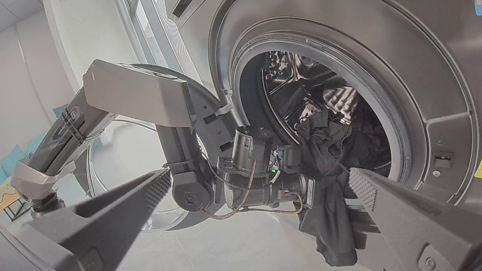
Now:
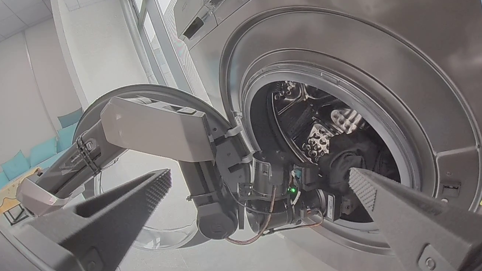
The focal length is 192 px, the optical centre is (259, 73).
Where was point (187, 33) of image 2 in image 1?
[176, 12]
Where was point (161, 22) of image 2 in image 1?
[154, 9]
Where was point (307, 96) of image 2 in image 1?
[298, 77]
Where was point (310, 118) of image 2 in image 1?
[302, 98]
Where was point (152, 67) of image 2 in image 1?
[146, 56]
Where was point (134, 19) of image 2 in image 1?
[126, 7]
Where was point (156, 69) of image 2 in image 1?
[149, 57]
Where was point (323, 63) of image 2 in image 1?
[308, 29]
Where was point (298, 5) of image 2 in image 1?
out of view
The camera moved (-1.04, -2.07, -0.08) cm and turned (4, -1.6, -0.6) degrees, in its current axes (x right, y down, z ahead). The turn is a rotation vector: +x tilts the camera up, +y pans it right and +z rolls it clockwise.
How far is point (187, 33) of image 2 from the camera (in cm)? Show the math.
In image 1: (176, 12)
Lens distortion: too large to triangulate
Depth by eye ≈ 41.5 cm
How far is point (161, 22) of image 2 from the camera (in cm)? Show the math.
In image 1: (154, 9)
Lens distortion: too large to triangulate
Depth by eye ≈ 242.3 cm
